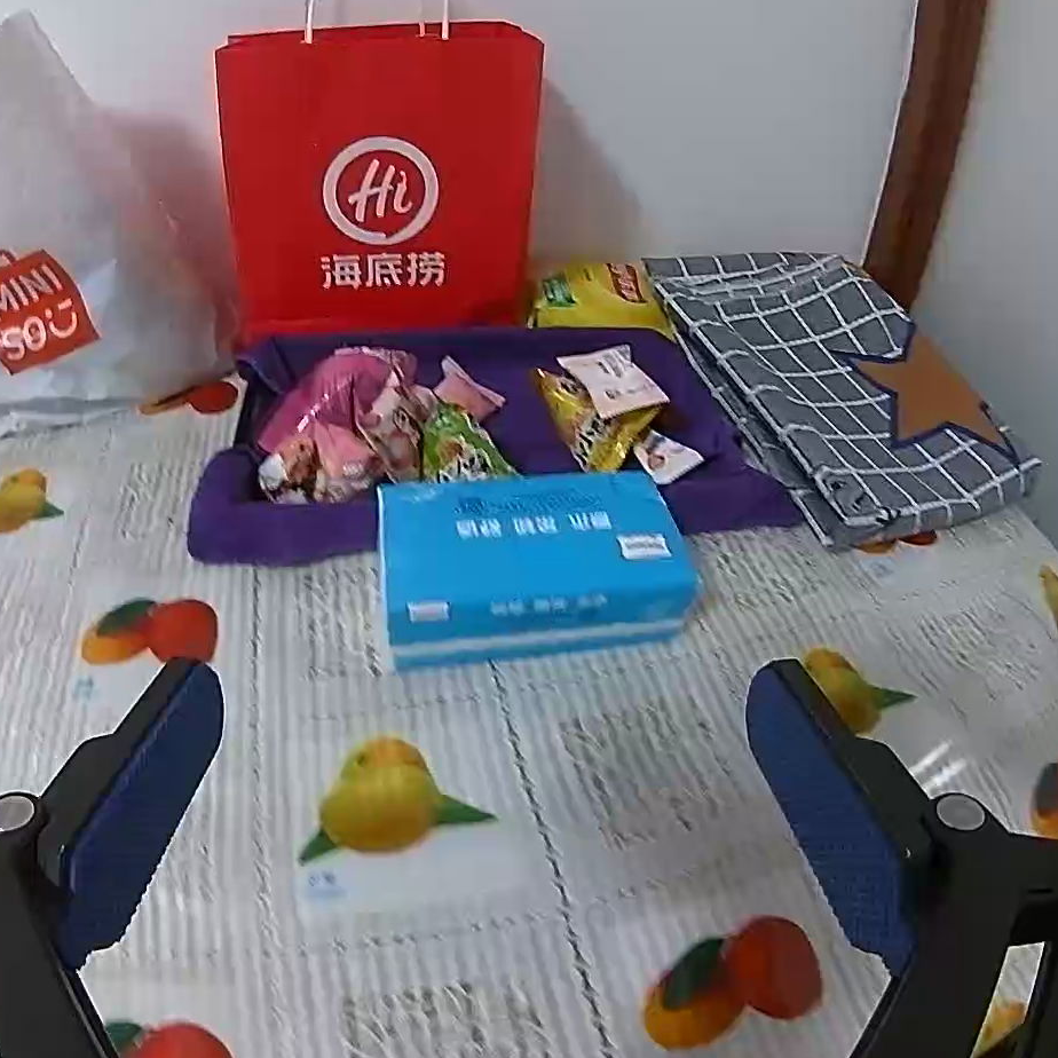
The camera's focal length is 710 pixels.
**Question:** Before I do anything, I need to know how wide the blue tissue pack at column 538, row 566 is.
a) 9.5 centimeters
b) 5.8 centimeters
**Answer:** a

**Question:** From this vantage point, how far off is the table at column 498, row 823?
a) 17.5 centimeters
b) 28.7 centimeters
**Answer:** b

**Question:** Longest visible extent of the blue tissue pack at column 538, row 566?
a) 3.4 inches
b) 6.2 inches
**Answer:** b

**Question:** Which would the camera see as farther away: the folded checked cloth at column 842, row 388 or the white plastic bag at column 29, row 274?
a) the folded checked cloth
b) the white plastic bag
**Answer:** a

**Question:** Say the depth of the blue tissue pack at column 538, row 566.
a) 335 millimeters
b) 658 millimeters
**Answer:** a

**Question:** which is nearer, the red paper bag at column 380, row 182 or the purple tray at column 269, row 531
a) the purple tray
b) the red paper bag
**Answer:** a

